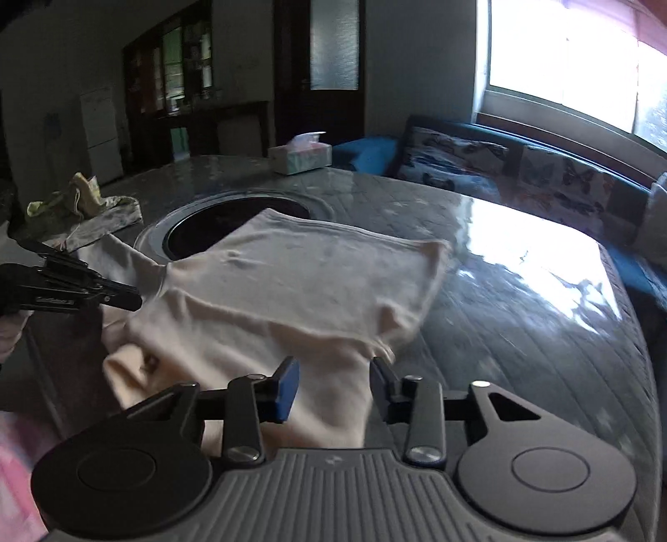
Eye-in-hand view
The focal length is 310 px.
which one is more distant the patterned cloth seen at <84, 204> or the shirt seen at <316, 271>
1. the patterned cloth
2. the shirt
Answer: 1. the patterned cloth
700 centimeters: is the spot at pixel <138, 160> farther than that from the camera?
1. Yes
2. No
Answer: 2. No
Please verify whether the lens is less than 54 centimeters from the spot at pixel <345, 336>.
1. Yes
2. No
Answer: 1. Yes
